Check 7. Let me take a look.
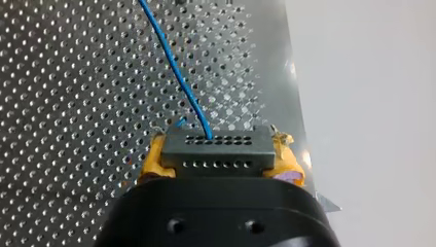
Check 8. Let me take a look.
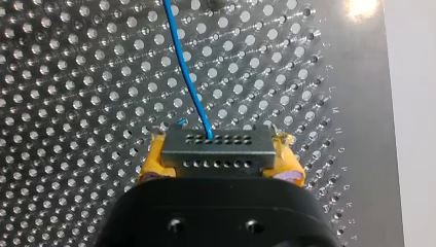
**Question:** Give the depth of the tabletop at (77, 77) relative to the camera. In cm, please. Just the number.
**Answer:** 30.3

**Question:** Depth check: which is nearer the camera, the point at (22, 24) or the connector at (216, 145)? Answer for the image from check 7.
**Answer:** connector at (216, 145)

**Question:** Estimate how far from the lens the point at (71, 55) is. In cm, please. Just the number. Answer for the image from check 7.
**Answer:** 42.3

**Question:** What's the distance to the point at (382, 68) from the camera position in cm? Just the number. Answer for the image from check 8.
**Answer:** 29.5

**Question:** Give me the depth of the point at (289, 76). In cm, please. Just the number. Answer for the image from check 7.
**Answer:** 41.9

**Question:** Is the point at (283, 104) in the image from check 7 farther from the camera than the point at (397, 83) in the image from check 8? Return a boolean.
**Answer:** True

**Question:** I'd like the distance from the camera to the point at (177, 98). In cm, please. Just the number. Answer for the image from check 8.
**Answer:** 30.4

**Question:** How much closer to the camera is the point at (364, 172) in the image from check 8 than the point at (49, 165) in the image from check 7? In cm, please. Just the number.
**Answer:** 8.8

